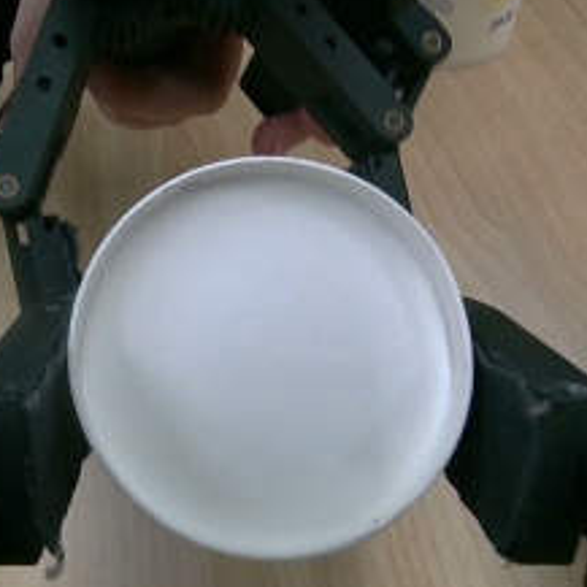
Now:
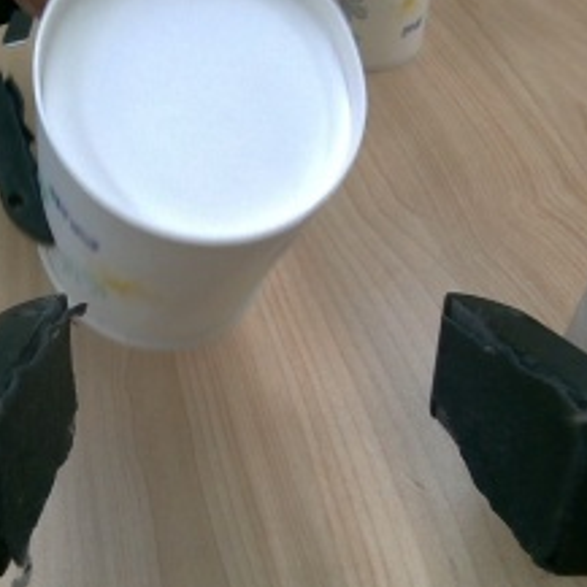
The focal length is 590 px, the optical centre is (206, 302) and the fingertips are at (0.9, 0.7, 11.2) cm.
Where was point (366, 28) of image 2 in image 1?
[451, 20]
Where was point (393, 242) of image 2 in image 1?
[473, 257]
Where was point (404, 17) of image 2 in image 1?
[493, 10]
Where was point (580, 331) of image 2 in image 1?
out of view
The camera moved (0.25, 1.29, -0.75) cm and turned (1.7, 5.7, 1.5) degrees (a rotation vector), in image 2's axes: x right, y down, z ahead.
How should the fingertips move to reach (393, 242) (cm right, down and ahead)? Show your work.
In image 1: (473, 257)
Lens distortion: small
With the camera's turn undone = (473, 257) rotated by (-1.7, -5.7, -1.5) degrees = (404, 270)
Shift in y = 270 - 242 = 28 px
Pixels from centre = 270 - 302 = -32 px
Depth = (focal length * move down - pixels from centre * move ahead) / shift = (590 * 1.29 - (-32) * (-0.75)) / 28 = (761.1 - 24) / 28 = 737.1 / 28 = 26.3 cm
Right of the camera = (x - centre x) * depth / focal length = (393 - 206) * 26.3 / 590 = 8.3 cm
Down from the camera = (y - centre y) * depth / focal length = (242 - 302) * 26.3 / 590 = -2.7 cm
From the fingertips = (right, down, depth) - fingertips = (8.3, -2.7, 26.3) - (0.9, 0.7, 11.2) = (7.4, -3.4, 15.1) cm
Between the fingers? no
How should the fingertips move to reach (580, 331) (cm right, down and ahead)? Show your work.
In image 1: out of view, so can't triangulate
Depth by eye ≈ 13.4 cm
Right of the camera = (x - centre x) * depth / focal length = (580 - 206) * 13.4 / 590 = 8.5 cm
Down from the camera = (y - centre y) * depth / focal length = (331 - 302) * 13.4 / 590 = 0.7 cm
From the fingertips = (right, down, depth) - fingertips = (8.5, 0.7, 13.4) - (0.9, 0.7, 11.2) = (7.6, 0.0, 2.2) cm
Between the fingers? no
